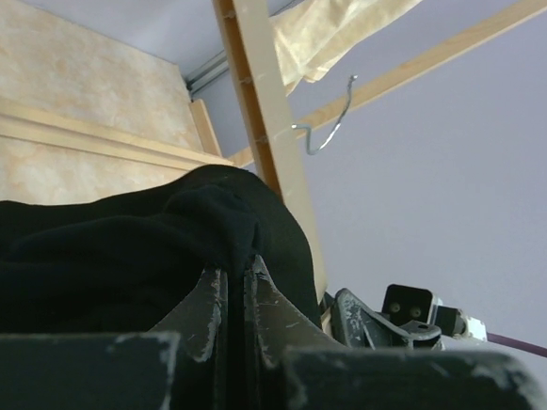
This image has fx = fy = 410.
Give me the range from the camera to point (114,149). Use millimeters. No need to be exact. Tell me briefly.

About 478 mm from the camera.

Quick one: depth of point (329,90) in millimeters? No need to be exact. Tell me briefly.

Somewhere near 701 mm.

Estimate the camera's range to point (93,38). Use millimeters. No need to be exact. Tell me briefly.

Looks like 551 mm.

Let me know whether point (102,172) is farther from the camera than 200 mm.

Yes

Work out how far point (149,226) is from the camera's viewpoint. Use millimeters. No need to be exact. Tell me briefly.

Roughly 133 mm from the viewpoint.

Tell me the distance from the viewpoint to point (239,230). Use millimeters. No need to be exact. Tell me briefly.

Point (239,230) sits about 135 mm away.

From point (239,230), how far is point (114,149) in millimeters? No need to be exact. Tell me briefly.

~395 mm

